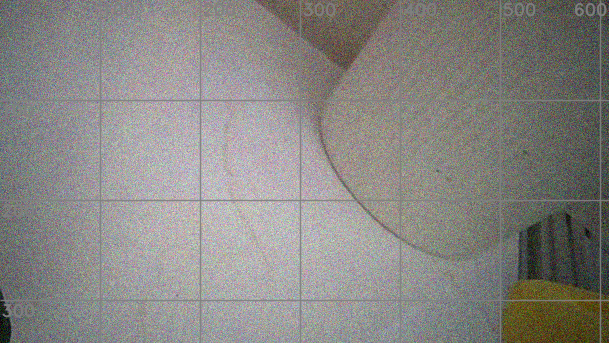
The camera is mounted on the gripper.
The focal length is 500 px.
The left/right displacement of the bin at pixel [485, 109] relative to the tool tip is 169 millimeters to the right.
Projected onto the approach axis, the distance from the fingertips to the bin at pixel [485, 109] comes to 256 millimeters.
